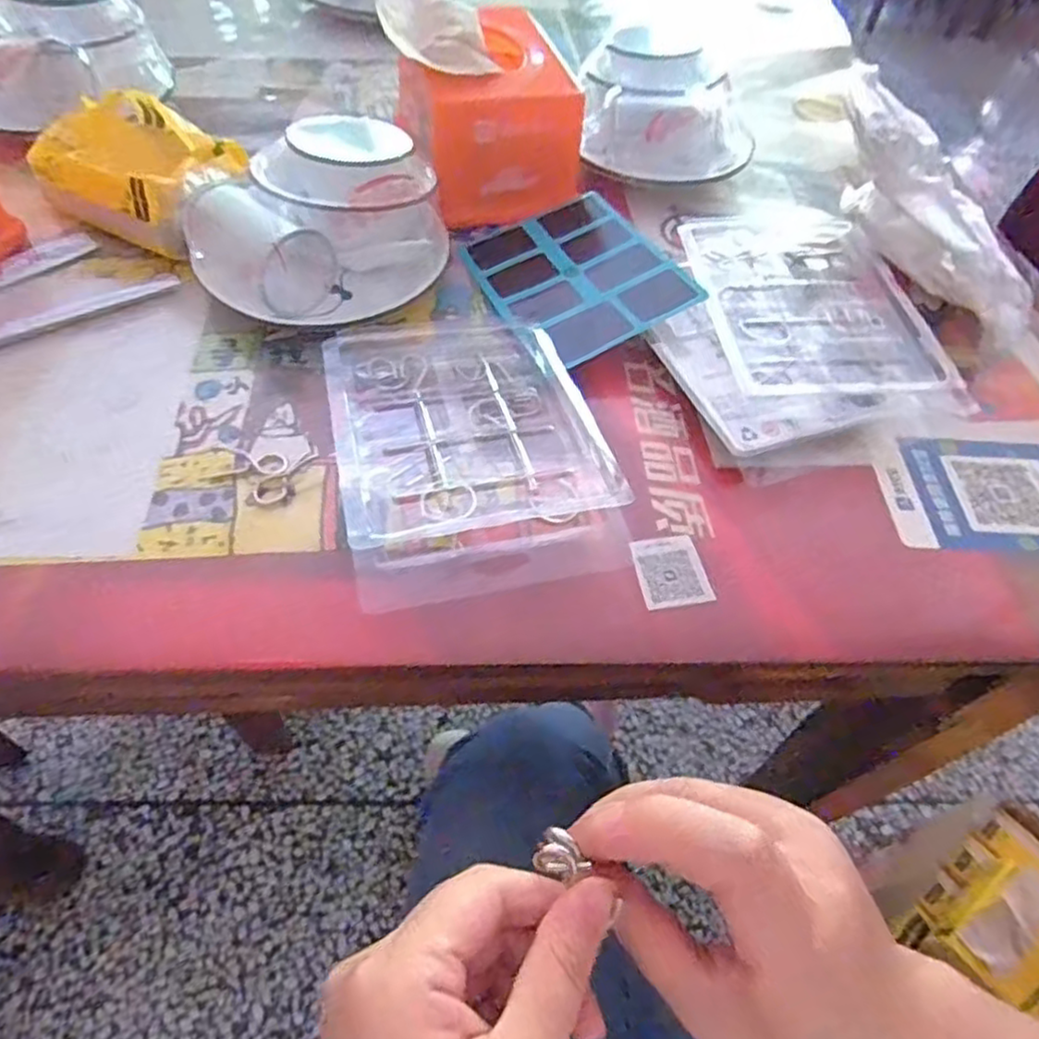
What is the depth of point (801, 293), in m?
0.428
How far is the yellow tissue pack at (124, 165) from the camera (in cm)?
45.6
